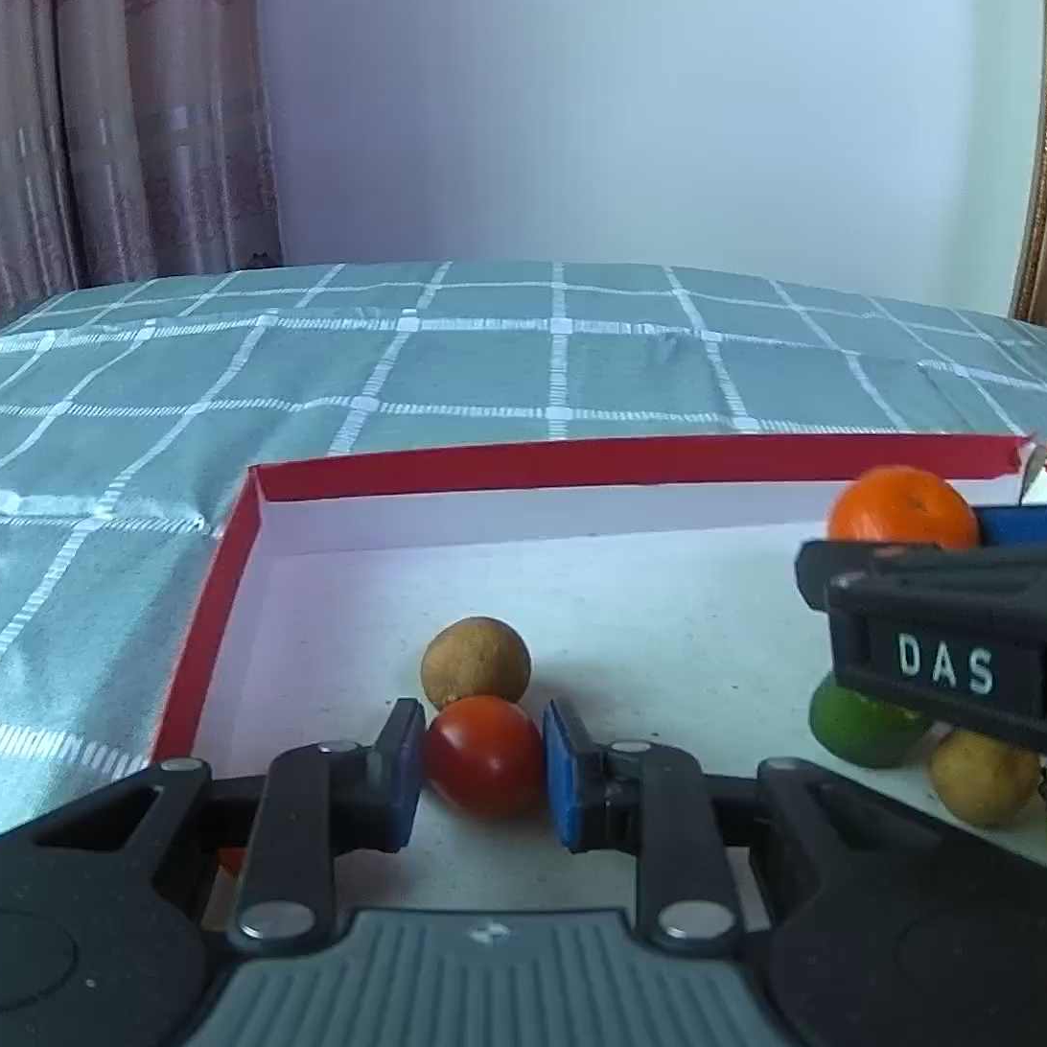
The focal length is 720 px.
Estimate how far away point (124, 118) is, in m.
0.773
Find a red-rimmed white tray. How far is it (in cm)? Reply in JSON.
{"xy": [639, 560], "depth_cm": 23.3}
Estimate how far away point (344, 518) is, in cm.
23.3
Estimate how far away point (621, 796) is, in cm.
9.7
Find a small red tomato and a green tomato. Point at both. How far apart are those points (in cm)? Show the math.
Small red tomato: at (484, 755), depth ≈ 13.8 cm
Green tomato: at (872, 732), depth ≈ 15.3 cm
Gap in the image plane ≈ 9.5 cm
Depth gap = 15.3 - 13.8 = 1.5 cm
Distance = √(gap in the image plane² + depth gap²) = √(9.5² + 1.5²) = 9.6 cm
